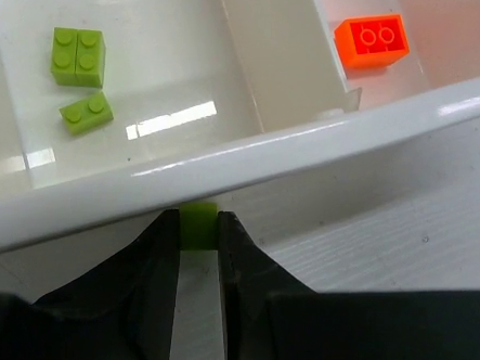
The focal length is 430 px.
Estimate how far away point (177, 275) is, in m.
0.130
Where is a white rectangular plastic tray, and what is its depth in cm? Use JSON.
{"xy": [217, 4], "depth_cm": 16.6}
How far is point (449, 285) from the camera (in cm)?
16.7
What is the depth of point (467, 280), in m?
0.169
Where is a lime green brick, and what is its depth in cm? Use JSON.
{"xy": [198, 216], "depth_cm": 14.4}
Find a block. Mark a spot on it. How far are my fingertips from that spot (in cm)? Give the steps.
Where the fingertips would meet: pixel (204, 220), depth ≈ 14.9 cm
Block: pixel (87, 114), depth ≈ 14.2 cm
Forward = object depth - fingertip depth = 14.2 - 14.9 = -0.7 cm
Right of the fingertips ≈ -3.9 cm
Down from the fingertips ≈ -3.6 cm
Total distance = √(forward² + right² + down²) = √((-0.7)² + (-3.9)² + (-3.6)²) = 5.4 cm
